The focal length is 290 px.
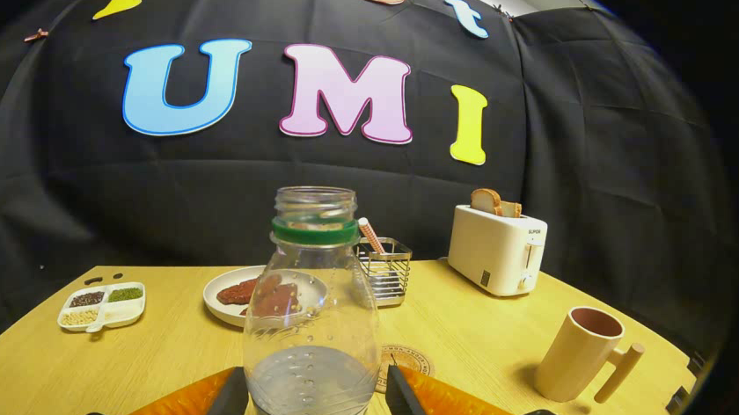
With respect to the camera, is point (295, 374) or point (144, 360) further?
point (144, 360)

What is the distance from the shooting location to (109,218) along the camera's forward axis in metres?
0.483

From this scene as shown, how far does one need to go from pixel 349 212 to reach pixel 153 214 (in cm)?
64.2

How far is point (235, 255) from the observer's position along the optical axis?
0.612 meters

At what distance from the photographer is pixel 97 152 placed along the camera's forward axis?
0.447 m

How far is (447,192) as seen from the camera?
33.14 inches

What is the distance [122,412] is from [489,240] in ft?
2.035

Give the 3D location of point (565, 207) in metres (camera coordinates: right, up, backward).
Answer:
(0.816, 0.046, -0.998)

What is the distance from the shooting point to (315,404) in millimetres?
85

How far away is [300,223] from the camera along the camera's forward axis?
0.097m

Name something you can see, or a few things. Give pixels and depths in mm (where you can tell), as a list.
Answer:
- divided white dish (99, 302): 286 mm
- round brown coaster (409, 362)
- clear plastic bottle (310, 340)
- tan cup (581, 353)
- wire basket (387, 271)
- wooden table (106, 367): 165 mm

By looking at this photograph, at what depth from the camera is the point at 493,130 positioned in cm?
94.4

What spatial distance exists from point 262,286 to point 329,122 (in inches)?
25.19

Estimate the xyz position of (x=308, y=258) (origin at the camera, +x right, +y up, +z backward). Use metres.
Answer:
(-0.021, -0.020, -0.097)

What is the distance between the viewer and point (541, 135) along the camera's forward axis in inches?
40.34

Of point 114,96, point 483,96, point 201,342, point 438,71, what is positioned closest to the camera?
point 201,342

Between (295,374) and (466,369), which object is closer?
(295,374)

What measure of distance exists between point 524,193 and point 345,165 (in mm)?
794
